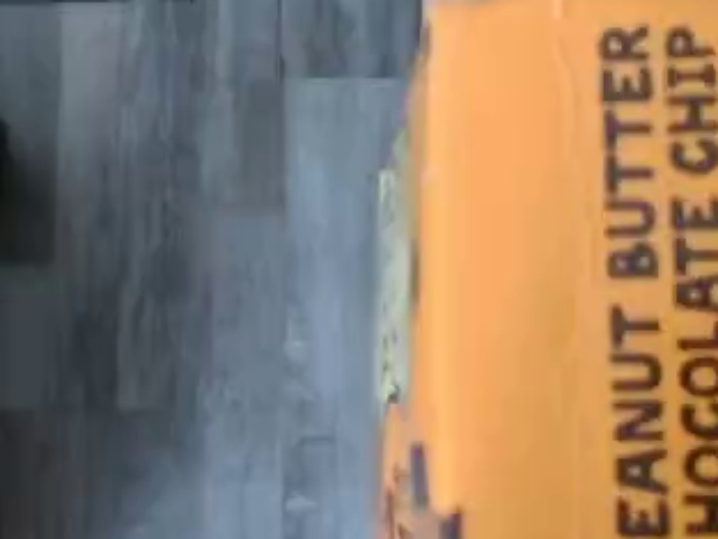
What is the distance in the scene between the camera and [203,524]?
3.272ft

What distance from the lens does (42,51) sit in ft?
3.39

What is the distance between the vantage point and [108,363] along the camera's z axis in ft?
3.31

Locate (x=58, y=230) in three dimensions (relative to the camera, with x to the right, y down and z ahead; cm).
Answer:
(-22.3, -2.9, 102.0)

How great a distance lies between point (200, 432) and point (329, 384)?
99mm

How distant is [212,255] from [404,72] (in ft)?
0.65

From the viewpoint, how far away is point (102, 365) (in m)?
1.01

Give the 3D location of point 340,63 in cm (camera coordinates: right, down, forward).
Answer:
(-1.4, -15.4, 102.4)

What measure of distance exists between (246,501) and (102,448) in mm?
112

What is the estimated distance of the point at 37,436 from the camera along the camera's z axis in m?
1.01

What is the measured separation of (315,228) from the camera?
1.01m

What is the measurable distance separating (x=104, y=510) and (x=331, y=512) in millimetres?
163

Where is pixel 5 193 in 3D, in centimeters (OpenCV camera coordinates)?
(-26.3, -5.6, 102.0)

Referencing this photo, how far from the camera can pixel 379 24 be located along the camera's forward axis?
1.03 m

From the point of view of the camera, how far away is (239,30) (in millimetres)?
1028

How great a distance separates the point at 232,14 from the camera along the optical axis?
1.03 m

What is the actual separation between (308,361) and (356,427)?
0.192ft

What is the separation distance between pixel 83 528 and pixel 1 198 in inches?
9.71
